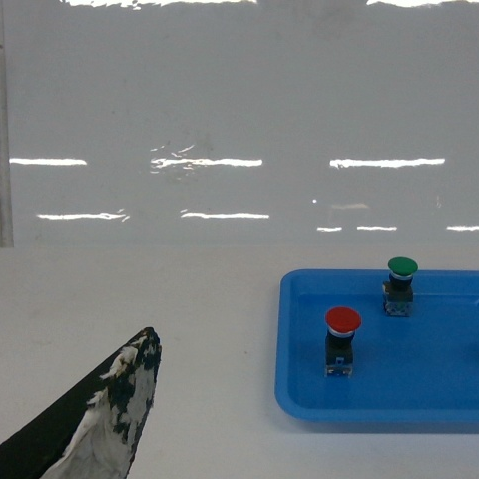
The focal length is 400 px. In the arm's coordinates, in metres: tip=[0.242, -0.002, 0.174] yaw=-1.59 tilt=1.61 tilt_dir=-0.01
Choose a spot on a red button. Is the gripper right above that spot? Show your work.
Red button: pixel (343, 319)
Where the gripper would land: below the picture
Error right in the picture ~ 0.049 m
Error up in the picture ~ 0.255 m
Picture right, in the arm's axes = (cos(yaw), sin(yaw)) = (cos(-1.59), sin(-1.59)) = (-0.019, -1.000)
Picture up, in the arm's axes = (-sin(yaw), cos(yaw)) = (1.000, -0.019)
Move = error right * picture right + error up * picture up = 0.049 * (-0.019, -1.000) + 0.255 * (1.000, -0.019) = (0.254, -0.054) m
Target = tip + move = (0.242, -0.002) + (0.254, -0.054) = (0.496, -0.056) m
Distance to move = sqrt(0.254**2 + (-0.054)**2) = 0.260 m
Lined up (within 0.02 m)? 0.260 >= 0.02, so no
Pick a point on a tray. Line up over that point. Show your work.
Tray: pixel (301, 403)
Where the gripper would land: below the picture
Error right in the picture ~ 0.007 m
Error up in the picture ~ 0.210 m
Picture right, in the arm's axes = (cos(yaw), sin(yaw)) = (cos(-1.59), sin(-1.59)) = (-0.019, -1.000)
Picture up, in the arm's axes = (-sin(yaw), cos(yaw)) = (1.000, -0.019)
Move = error right * picture right + error up * picture up = 0.007 * (-0.019, -1.000) + 0.210 * (1.000, -0.019) = (0.210, -0.011) m
Target = tip + move = (0.242, -0.002) + (0.210, -0.011) = (0.452, -0.013) m
Distance to move = sqrt(0.210**2 + (-0.011)**2) = 0.210 m
Lined up before moving (within 0.02 m)? 0.210 >= 0.02, so no
